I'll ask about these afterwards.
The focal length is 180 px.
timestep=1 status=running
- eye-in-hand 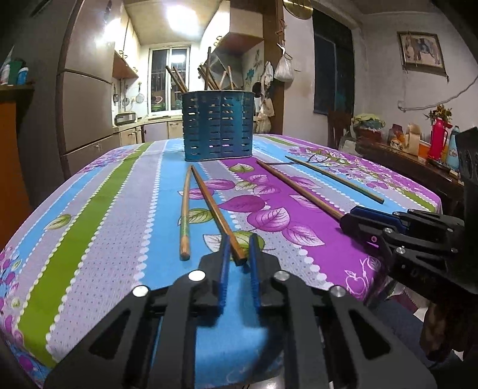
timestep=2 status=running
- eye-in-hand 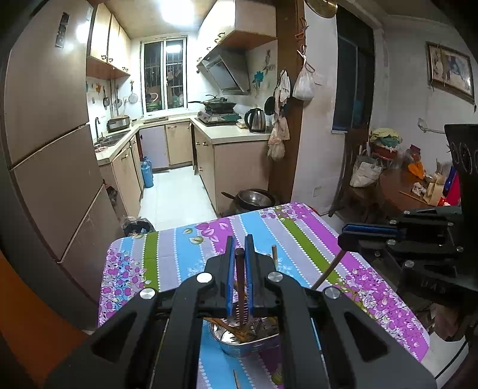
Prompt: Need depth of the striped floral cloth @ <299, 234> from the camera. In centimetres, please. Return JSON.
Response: {"estimate_cm": 57.9}

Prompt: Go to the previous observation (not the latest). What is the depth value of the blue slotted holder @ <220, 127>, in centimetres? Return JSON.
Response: {"estimate_cm": 33.4}

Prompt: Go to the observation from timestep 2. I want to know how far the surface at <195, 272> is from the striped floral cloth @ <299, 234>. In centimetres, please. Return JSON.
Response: {"estimate_cm": 34.8}

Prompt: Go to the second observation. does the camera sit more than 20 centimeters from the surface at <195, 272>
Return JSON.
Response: {"estimate": true}

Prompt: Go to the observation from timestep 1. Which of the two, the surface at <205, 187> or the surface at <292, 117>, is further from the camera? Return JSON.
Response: {"estimate": "surface at <292, 117>"}

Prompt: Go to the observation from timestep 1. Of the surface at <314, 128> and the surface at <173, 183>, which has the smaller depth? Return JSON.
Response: {"estimate": "surface at <173, 183>"}

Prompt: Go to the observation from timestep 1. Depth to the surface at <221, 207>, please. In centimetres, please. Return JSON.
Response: {"estimate_cm": 18.7}

